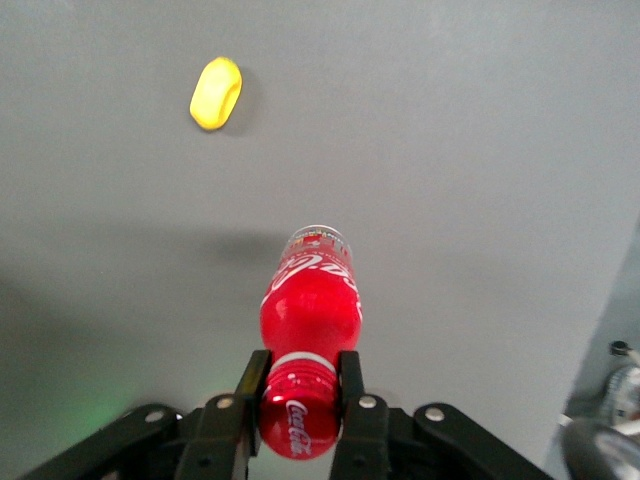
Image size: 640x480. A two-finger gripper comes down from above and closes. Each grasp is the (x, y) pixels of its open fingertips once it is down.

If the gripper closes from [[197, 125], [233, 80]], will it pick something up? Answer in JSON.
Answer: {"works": false, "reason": "finger_hits_object"}

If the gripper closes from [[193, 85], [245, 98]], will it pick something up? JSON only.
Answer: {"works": true}

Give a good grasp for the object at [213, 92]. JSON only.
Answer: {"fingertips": [[194, 82], [241, 106]]}

